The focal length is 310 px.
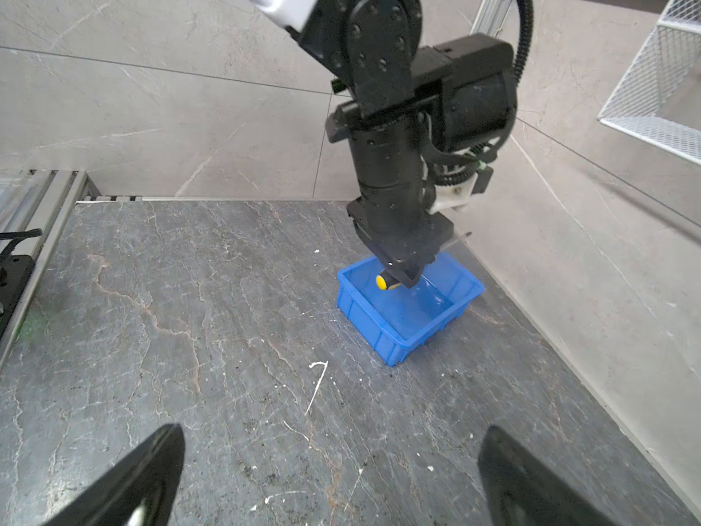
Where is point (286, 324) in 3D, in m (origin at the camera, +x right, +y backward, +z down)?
(-0.089, -0.411, 0.078)

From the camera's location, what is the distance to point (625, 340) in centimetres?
44.1

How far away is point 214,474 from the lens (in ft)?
0.915

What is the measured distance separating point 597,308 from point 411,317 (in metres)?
0.272

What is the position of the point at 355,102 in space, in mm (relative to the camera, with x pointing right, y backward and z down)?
(3, -212, -105)

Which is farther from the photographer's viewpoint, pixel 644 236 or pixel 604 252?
pixel 604 252

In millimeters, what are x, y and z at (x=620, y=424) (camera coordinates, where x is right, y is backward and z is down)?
(374, -444, 210)

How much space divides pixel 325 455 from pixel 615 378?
0.428 m

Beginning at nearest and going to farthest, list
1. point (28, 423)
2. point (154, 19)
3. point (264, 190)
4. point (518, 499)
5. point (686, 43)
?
1. point (518, 499)
2. point (28, 423)
3. point (686, 43)
4. point (154, 19)
5. point (264, 190)

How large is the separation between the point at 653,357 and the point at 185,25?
2.616ft

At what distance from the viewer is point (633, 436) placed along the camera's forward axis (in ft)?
1.425

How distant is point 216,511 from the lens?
0.857 feet

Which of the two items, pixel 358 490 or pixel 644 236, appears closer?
pixel 358 490

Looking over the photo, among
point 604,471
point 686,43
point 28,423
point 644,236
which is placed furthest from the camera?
point 644,236

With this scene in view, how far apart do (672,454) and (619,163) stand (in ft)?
1.163

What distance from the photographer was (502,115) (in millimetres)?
221

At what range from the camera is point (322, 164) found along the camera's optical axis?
0.677 metres

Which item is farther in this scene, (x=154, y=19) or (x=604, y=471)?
(x=154, y=19)

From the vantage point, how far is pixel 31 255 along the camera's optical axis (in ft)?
1.273

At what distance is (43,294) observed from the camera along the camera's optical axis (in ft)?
1.176

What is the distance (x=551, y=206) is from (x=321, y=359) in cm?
43.5

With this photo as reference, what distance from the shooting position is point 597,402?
44.5 cm

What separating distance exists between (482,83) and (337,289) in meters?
0.326
